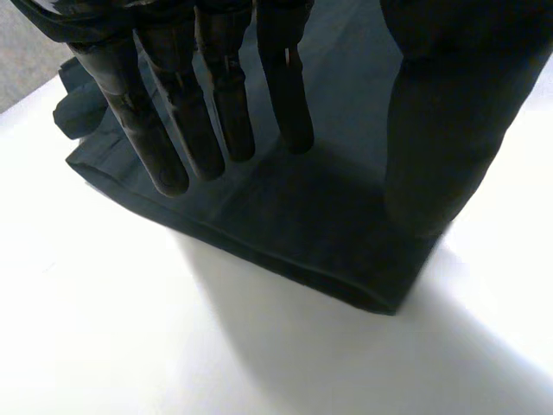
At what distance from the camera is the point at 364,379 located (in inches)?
5.64

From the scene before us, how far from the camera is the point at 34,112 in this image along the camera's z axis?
0.506 metres
